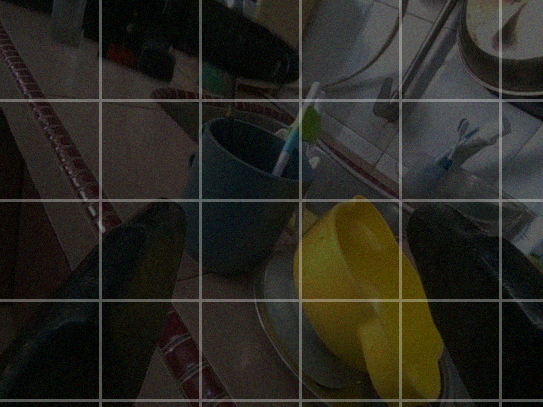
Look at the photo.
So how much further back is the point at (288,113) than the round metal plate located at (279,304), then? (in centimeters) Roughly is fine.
about 54 cm
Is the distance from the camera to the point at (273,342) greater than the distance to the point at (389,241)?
no
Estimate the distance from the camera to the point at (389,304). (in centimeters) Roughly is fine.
about 24 cm
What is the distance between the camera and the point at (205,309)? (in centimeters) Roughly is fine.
about 22 cm
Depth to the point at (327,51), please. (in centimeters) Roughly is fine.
about 75 cm
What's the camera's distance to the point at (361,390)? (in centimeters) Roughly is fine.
about 21 cm
